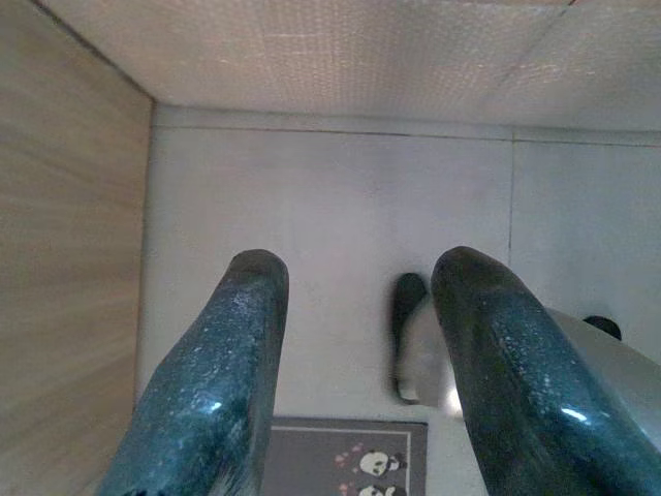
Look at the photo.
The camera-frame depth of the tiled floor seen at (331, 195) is 63.7 cm.
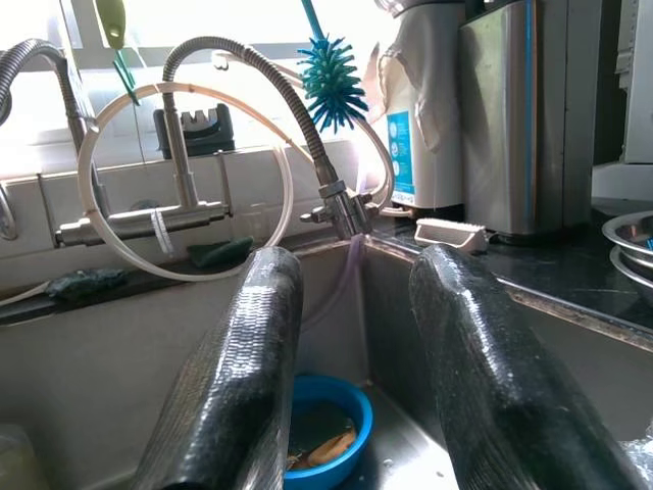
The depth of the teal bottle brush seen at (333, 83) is 38.2 cm.
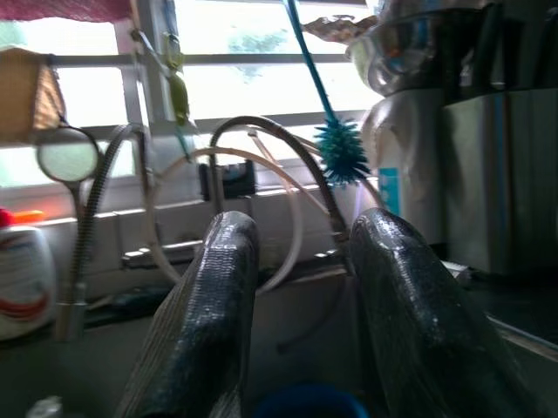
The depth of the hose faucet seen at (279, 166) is 51.8 cm.
